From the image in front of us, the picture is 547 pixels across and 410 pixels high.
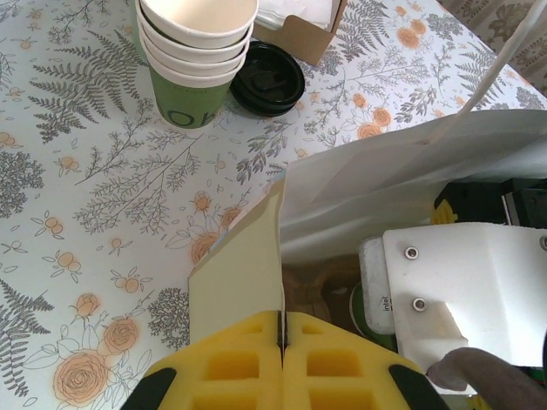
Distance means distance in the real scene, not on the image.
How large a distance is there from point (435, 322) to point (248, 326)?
0.08 m

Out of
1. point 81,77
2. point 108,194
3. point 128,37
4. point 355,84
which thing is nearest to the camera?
point 108,194

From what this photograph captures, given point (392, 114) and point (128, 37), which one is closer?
point (128, 37)

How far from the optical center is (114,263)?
0.31m

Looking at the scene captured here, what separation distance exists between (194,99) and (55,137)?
0.488 ft

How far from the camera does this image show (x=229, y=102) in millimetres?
404

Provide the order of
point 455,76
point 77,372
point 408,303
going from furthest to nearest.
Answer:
point 455,76 → point 77,372 → point 408,303

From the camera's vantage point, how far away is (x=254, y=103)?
37.6cm

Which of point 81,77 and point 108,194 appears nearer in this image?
point 108,194

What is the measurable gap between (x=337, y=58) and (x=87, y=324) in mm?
442

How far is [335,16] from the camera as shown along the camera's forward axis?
44.1 cm

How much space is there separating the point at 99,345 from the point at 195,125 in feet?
0.73

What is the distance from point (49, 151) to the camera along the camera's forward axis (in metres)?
0.33

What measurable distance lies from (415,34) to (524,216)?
50.5 cm

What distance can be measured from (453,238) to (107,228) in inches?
11.56

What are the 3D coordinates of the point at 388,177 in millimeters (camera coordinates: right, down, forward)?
(59, -14, 173)

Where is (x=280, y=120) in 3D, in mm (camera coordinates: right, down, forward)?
(8, -104, 416)

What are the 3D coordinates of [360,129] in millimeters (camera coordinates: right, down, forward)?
(115, -101, 449)

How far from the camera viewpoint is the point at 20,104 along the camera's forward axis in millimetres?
333

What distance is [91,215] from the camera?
31.9cm

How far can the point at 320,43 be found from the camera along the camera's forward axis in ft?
1.40

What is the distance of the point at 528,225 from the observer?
14.9 cm

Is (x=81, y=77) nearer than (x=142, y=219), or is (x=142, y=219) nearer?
(x=142, y=219)
